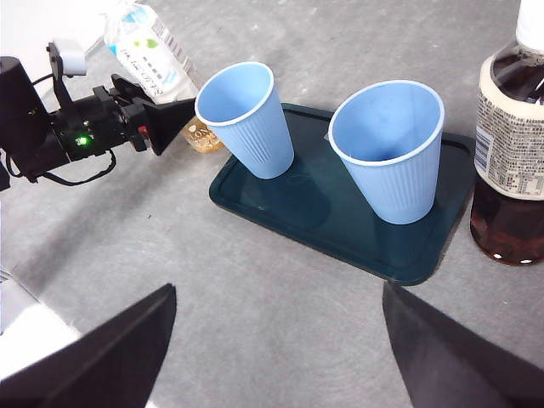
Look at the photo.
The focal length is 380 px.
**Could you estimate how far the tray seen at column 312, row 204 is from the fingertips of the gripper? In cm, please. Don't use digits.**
twenty-eight centimetres

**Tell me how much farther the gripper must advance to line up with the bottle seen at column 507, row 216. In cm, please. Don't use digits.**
thirteen centimetres

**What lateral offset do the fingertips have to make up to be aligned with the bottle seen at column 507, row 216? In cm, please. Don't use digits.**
right fifteen centimetres

